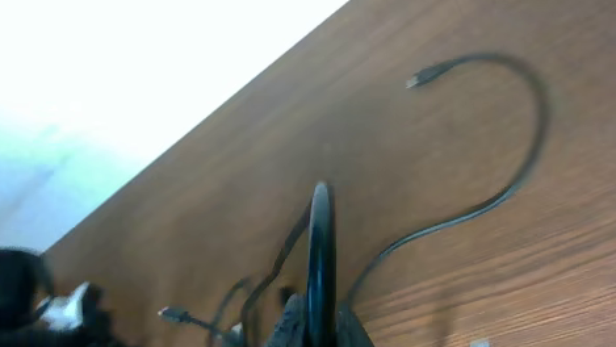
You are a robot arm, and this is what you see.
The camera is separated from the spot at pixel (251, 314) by 49.7 cm.
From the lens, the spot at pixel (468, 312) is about 33.8 cm away.
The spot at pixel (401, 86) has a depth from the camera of 46.1 cm.
